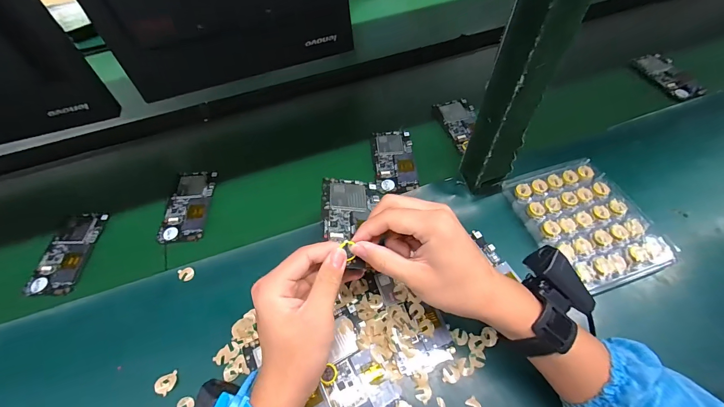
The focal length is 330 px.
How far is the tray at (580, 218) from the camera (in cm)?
42.9
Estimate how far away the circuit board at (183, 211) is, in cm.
50.0
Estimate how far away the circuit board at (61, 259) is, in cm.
46.7
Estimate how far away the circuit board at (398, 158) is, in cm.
52.6
